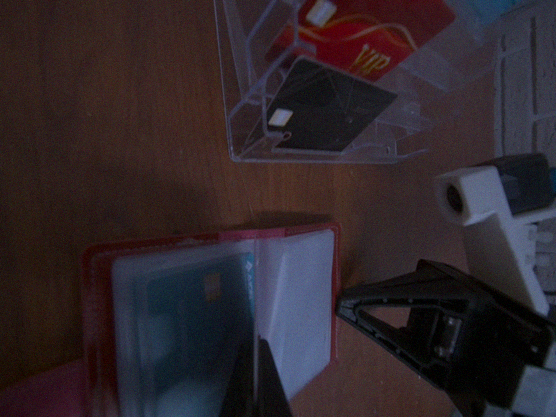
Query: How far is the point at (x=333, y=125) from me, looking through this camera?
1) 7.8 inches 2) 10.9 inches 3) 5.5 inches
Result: 3
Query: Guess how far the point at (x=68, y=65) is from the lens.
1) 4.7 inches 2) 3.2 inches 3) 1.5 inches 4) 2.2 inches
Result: 2
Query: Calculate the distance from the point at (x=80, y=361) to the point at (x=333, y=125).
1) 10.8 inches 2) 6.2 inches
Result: 2
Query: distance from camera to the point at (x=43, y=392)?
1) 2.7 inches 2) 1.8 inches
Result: 1
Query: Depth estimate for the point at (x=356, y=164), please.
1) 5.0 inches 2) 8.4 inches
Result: 2
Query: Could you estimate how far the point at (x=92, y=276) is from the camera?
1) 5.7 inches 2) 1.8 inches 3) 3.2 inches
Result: 3
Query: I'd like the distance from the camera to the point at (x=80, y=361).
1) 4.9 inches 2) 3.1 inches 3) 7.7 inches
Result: 2
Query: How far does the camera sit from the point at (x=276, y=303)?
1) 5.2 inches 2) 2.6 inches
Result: 1
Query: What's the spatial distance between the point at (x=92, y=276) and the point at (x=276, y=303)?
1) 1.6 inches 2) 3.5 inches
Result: 2
